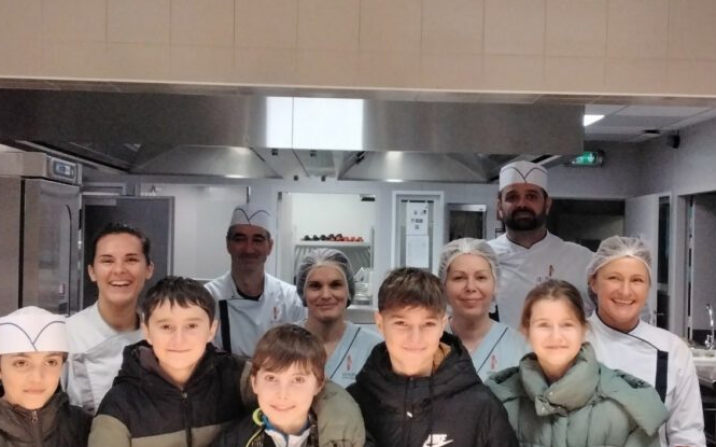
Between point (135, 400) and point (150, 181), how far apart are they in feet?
5.35

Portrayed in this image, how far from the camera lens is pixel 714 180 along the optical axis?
15.2 feet

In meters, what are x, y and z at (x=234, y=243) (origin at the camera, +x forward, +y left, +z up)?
(2.97, 0.52, -0.09)

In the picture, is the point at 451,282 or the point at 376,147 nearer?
the point at 451,282

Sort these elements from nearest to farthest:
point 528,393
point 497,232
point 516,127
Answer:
1. point 528,393
2. point 516,127
3. point 497,232

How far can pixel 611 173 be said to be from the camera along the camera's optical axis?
5997 mm

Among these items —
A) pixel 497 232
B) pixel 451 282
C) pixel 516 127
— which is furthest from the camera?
pixel 497 232

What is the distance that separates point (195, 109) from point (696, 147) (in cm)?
370

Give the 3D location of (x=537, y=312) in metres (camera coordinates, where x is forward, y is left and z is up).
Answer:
(1.83, -0.47, -0.24)

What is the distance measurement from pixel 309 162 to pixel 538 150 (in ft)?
3.57

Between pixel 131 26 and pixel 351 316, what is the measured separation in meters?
1.41

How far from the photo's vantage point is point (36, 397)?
68.7 inches

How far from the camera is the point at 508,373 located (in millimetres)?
1885

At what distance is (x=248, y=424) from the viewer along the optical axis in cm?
169

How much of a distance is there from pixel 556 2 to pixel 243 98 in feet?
3.93

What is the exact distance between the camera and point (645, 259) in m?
2.12

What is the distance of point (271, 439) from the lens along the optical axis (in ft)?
5.42

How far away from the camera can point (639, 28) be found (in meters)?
1.99

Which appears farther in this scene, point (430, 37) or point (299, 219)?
point (299, 219)

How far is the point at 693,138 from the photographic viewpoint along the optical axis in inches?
194

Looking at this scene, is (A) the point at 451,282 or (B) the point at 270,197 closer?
(A) the point at 451,282

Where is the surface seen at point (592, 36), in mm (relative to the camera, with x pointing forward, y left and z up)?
(1995, -670, 533)

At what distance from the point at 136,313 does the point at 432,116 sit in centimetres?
130
